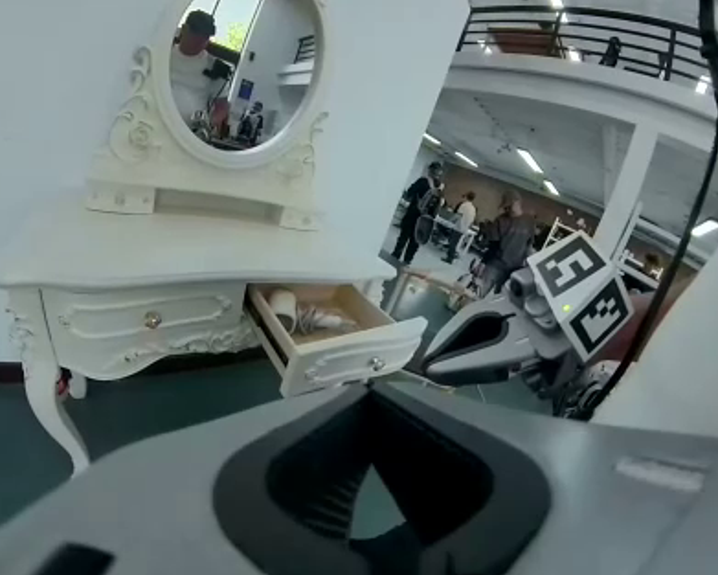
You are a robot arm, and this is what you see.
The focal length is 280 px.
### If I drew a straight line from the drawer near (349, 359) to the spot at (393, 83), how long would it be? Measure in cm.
Around 113.2 cm

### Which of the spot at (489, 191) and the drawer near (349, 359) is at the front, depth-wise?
The drawer near (349, 359)

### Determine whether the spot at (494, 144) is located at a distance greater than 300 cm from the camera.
Yes

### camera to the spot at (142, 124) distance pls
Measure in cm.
Around 56.7 cm

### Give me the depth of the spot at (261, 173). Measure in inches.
Around 34.3 in

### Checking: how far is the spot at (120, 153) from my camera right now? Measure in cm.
Around 56.9 cm

